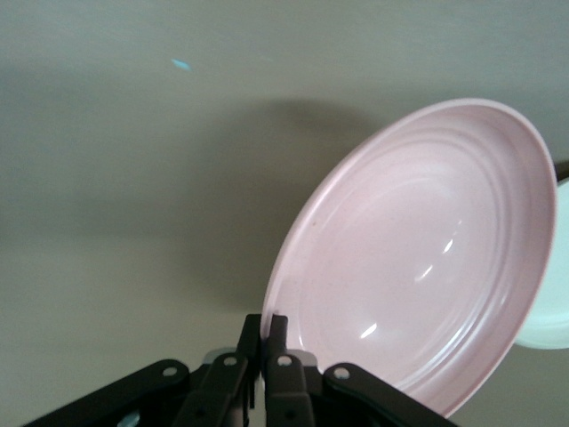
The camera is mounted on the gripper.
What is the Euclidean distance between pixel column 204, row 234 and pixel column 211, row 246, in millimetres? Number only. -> 14
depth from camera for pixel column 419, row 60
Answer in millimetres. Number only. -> 261
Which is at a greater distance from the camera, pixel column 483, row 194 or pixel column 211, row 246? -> pixel column 211, row 246
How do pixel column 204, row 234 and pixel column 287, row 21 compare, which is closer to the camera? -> pixel column 287, row 21
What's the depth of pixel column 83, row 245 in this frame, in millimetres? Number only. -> 311
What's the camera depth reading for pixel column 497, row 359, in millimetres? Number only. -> 231
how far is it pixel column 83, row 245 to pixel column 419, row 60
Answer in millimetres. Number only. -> 324
